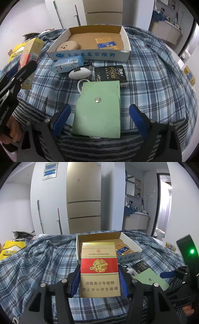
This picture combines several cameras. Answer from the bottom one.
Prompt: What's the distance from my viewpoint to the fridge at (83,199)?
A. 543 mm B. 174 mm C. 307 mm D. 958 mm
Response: D. 958 mm

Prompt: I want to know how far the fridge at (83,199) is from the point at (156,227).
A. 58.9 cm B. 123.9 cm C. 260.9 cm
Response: C. 260.9 cm

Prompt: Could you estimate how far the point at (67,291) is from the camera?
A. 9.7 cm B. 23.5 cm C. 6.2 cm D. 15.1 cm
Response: C. 6.2 cm

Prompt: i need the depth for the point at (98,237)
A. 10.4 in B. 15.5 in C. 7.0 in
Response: B. 15.5 in

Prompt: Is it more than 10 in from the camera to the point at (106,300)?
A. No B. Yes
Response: A. No

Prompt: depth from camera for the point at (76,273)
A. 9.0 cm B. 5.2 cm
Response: A. 9.0 cm

